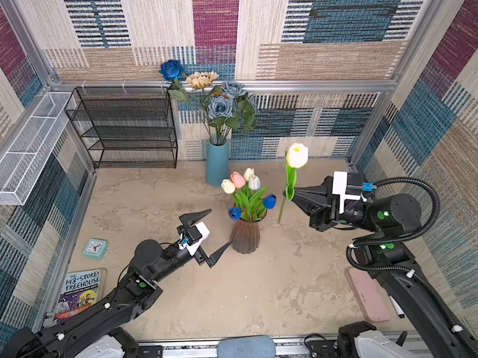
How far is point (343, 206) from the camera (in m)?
0.518
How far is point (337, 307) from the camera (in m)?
0.843
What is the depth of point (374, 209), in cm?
50.7
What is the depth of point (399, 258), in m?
0.521
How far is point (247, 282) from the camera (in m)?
0.894
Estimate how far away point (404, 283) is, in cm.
48.2
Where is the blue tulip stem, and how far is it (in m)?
(235, 213), 0.715 m
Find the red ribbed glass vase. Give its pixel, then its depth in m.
(245, 236), 0.986 m
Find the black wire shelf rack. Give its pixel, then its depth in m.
(121, 126), 1.130 m
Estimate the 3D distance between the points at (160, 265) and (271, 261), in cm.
47.6
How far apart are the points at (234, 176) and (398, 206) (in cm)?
40.1
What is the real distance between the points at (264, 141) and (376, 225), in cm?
75.6
